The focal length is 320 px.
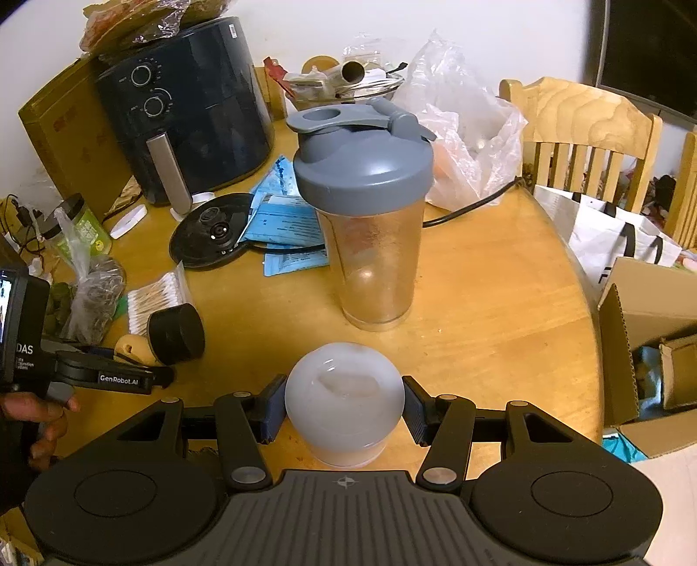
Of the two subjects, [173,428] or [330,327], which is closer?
[173,428]

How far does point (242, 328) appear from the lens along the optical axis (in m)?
0.288

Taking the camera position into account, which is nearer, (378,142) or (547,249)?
(378,142)

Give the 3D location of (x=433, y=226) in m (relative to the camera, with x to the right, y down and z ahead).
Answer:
(0.091, -0.092, 0.346)

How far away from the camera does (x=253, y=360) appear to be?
269 millimetres

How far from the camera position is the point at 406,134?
14.6cm

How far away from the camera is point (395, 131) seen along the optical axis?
0.143 meters

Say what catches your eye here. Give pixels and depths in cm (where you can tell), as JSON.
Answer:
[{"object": "chair", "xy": [584, 130]}, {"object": "swabs", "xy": [155, 296], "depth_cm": 30.3}, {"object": "whole table", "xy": [487, 296], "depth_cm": 28.6}]

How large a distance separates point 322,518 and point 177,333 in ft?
0.760

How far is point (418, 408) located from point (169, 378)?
0.232 meters

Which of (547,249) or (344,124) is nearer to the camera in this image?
(344,124)

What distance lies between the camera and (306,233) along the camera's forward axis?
315 millimetres

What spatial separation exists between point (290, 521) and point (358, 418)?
0.068 meters

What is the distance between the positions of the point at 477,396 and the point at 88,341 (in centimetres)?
38.8

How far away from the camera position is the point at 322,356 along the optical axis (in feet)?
0.413

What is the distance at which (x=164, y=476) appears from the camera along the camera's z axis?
0.051 meters

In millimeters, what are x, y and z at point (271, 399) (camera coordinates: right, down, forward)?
(-26, 29, 103)

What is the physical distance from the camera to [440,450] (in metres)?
0.068
